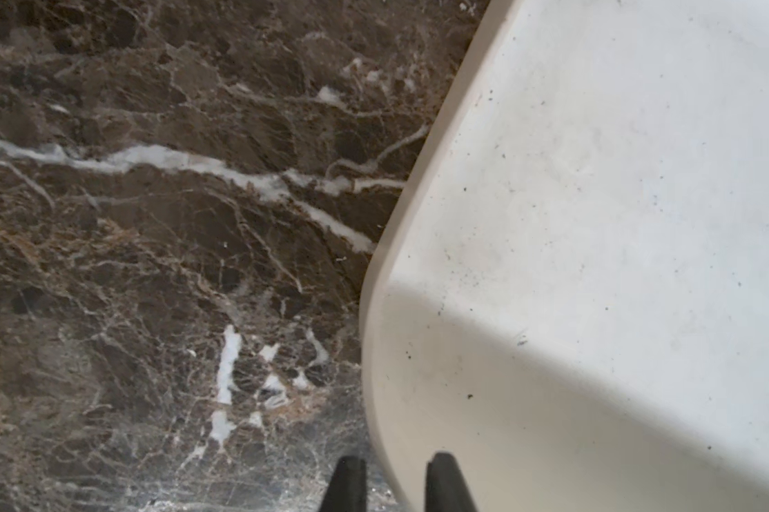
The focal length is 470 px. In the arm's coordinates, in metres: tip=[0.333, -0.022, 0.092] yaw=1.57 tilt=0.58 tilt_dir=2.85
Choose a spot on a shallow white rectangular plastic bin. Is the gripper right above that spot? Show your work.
Shallow white rectangular plastic bin: pixel (714, 297)
Going straight down, the gripper lands at: (347, 384)
Offset right in the picture ≈ 0.162 m
Offset up in the picture ≈ 0.028 m
Picture right, in the arm's axes = (cos(yaw), sin(yaw)) = (cos(1.57), sin(1.57)) = (0.001, 1.000)
Picture up, in the arm's axes = (-sin(yaw), cos(yaw)) = (-1.000, 0.001)
Move = offset right × picture right + offset up × picture up = 0.162 × (0.001, 1.000) + 0.028 × (-1.000, 0.001) = (-0.028, 0.162) m
New position = tip + move = (0.333, -0.022) + (-0.028, 0.162) = (0.305, 0.140) m
Distance to move = √((-0.028)² + 0.162²) = 0.164 m
Lined up (within 0.02 m)? 0.164 ≥ 0.02, so no
